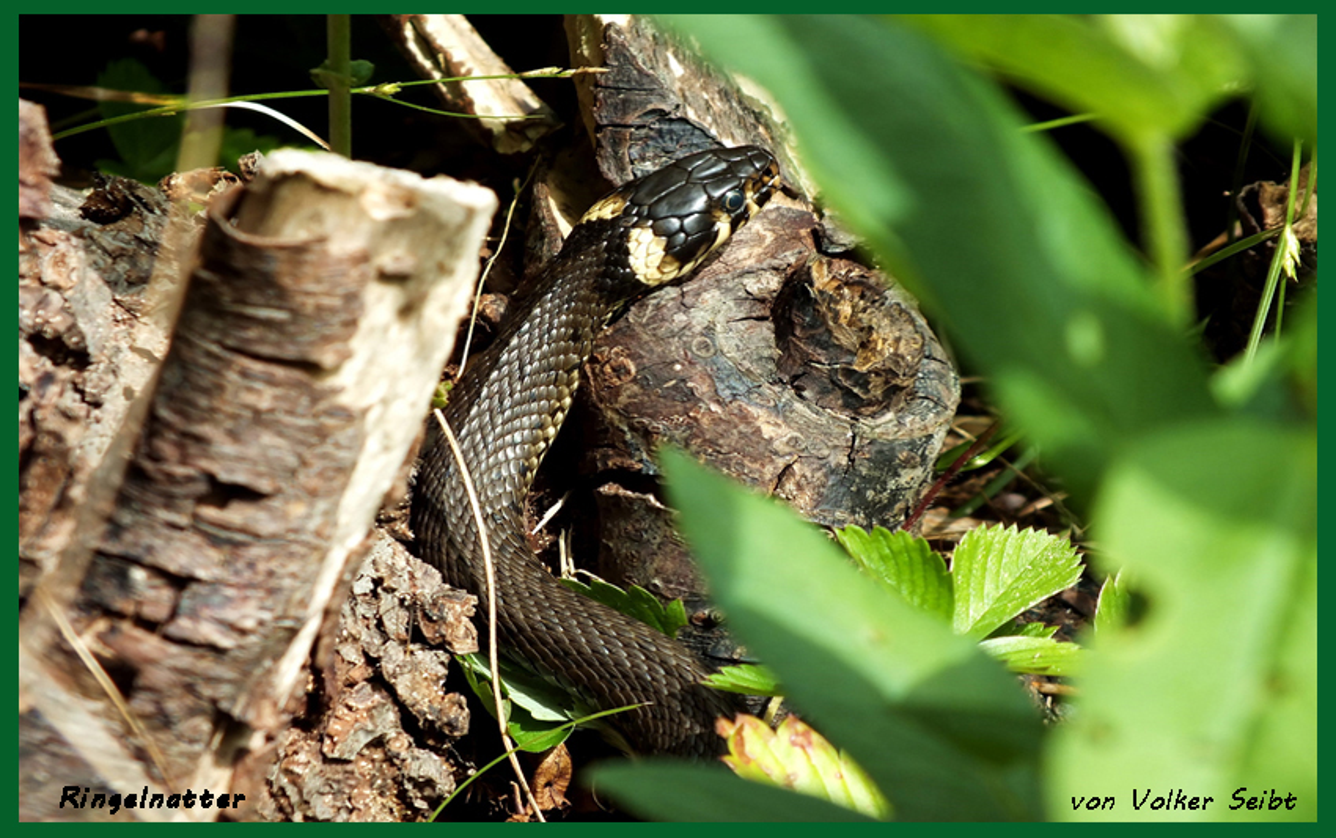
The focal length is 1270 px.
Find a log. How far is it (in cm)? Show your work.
Position in the image: (252, 477)
Edge pixels: (77, 816), (393, 175)
Size in the image = sqrt((393 - 77)^2 + (816 - 175)^2) = 715 px
Actual size: about 9.2 cm
Distance = focal length * actual size / size in the image = 1270 * 9.2 / 715 = 16.3 cm
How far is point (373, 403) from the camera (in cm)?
16.3
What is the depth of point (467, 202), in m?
0.15
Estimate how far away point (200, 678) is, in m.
0.17
